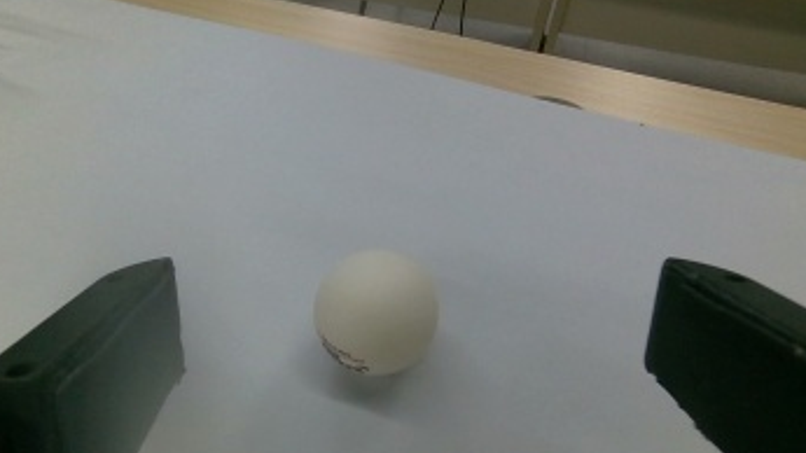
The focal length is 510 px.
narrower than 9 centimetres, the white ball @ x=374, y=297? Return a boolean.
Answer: True
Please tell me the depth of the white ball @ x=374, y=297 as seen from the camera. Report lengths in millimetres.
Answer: That's 152 millimetres.
